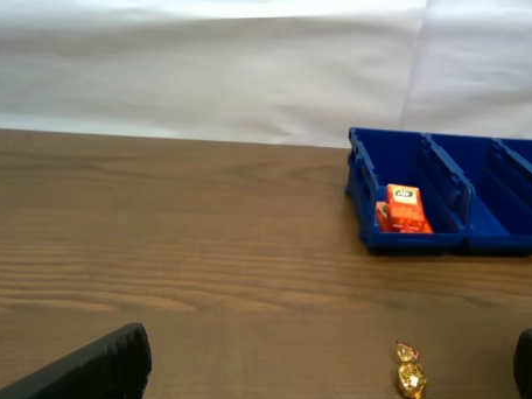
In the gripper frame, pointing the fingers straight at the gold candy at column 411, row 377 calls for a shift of 5.4 centimetres to the right and 15.0 centimetres down.
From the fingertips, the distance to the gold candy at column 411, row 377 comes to 19.9 centimetres.
